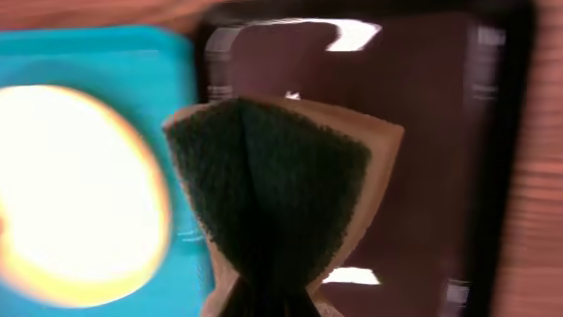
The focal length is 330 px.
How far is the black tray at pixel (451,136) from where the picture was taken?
8.5 in.
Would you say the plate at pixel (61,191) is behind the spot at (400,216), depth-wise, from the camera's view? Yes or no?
Yes.
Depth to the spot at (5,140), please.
10.7 in.
